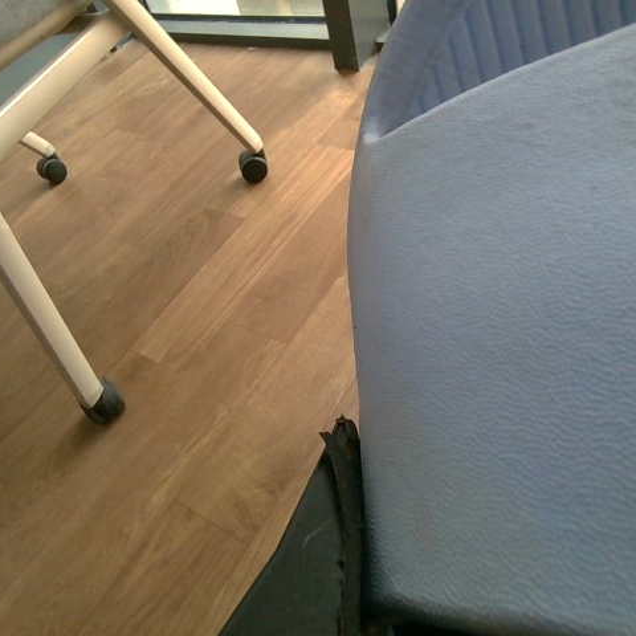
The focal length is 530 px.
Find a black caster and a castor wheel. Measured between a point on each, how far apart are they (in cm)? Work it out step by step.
Black caster: pixel (110, 404), depth: about 68.9 cm
Castor wheel: pixel (252, 162), depth: about 96.5 cm
Offset across the image: about 43.0 cm
Depth offset = 96.5 - 68.9 = 27.6 cm
Distance = sqrt(offset across the image^2 + depth offset^2) = sqrt(43.0^2 + 27.6^2) = 51.1 cm
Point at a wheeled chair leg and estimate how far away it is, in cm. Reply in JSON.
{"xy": [13, 119], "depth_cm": 51.3}
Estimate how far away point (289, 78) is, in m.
1.26
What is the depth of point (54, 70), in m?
0.53
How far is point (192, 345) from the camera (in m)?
0.76
